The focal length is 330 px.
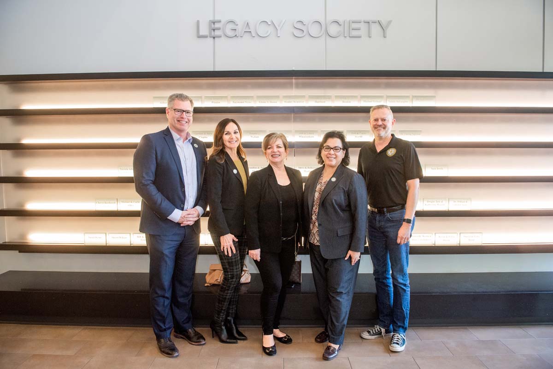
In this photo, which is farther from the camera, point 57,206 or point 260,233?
point 57,206

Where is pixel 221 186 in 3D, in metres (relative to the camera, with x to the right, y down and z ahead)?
(-0.37, 0.02, 2.22)

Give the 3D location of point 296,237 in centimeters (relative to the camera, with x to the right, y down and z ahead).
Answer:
(13, 36, 223)

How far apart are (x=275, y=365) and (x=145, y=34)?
10.3ft

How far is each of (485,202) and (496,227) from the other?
28 centimetres

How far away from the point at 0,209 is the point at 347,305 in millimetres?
3276

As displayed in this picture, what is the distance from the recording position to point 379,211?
92.3 inches

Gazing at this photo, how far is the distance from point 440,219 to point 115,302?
9.86 feet

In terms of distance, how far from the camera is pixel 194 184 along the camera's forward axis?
233 centimetres

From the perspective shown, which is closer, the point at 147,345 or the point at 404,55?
the point at 147,345

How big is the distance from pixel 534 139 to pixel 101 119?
422 centimetres

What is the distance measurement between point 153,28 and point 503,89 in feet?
11.3

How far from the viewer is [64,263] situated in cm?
331

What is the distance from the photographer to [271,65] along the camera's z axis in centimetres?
320

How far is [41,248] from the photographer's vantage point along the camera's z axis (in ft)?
9.93

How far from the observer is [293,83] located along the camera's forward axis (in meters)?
3.16

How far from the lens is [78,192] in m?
3.23

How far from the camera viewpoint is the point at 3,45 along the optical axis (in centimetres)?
324

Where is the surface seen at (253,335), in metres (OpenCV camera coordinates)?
(-0.18, 1.18, 2.56)

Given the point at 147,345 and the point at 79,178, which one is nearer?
the point at 147,345

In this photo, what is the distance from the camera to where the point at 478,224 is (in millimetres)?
3199
